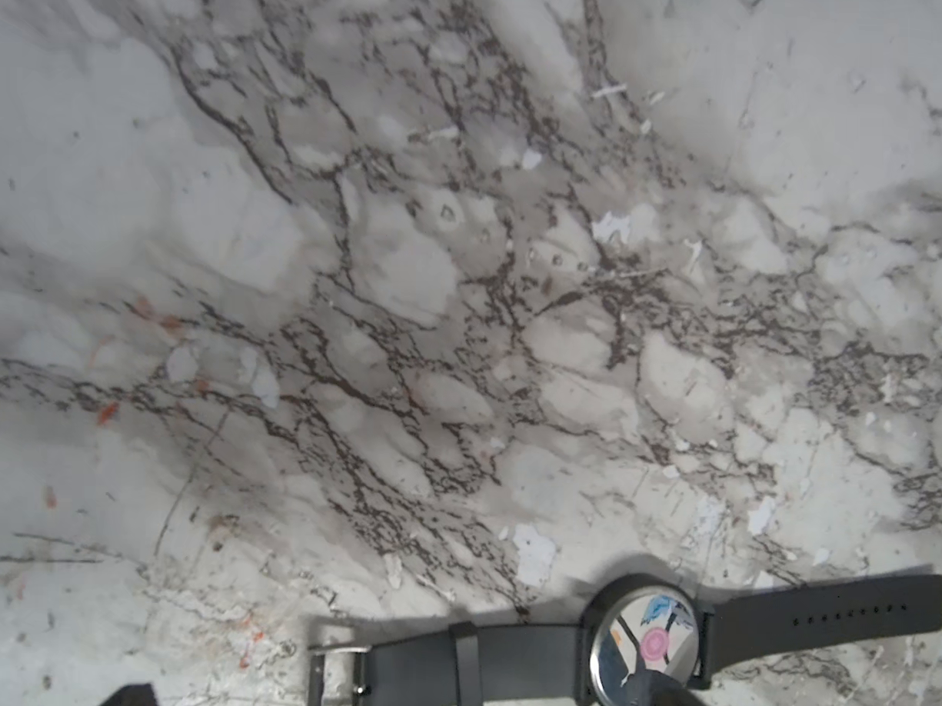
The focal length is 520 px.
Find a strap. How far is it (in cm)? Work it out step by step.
Pixel: (886, 606)
Opposite edges: (814, 586), (827, 645)
Span in the image = √((827 − 814)² + (645 − 586)²) = 60 px
Actual span ≈ 2.1 cm
Distance from the camera = focal length × actual span ÷ span in the image = 520 × 2.1 ÷ 60 = 18.2 cm
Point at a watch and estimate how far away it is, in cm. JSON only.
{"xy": [650, 641], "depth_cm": 15.6}
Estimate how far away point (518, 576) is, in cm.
15.1
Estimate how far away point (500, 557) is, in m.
0.15
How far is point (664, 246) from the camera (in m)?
0.15
